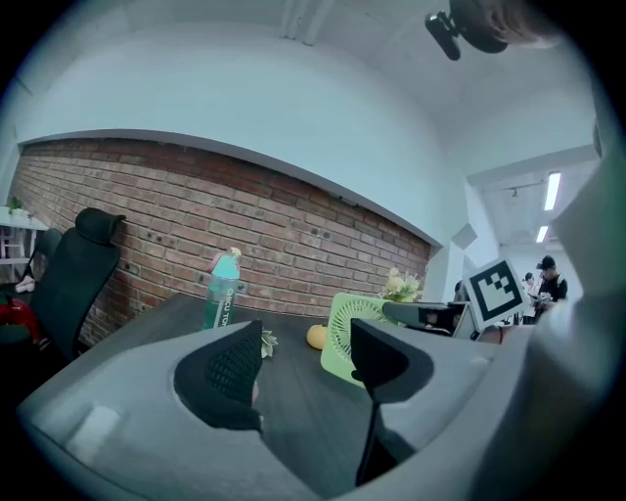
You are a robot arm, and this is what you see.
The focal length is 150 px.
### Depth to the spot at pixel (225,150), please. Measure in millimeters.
534 mm

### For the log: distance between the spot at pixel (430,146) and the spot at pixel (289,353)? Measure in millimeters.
1976 mm

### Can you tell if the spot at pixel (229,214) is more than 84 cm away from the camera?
Nope

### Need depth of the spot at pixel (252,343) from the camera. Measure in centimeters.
7.4 cm

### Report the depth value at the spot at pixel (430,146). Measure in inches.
41.8 in

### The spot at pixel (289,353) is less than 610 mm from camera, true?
Yep

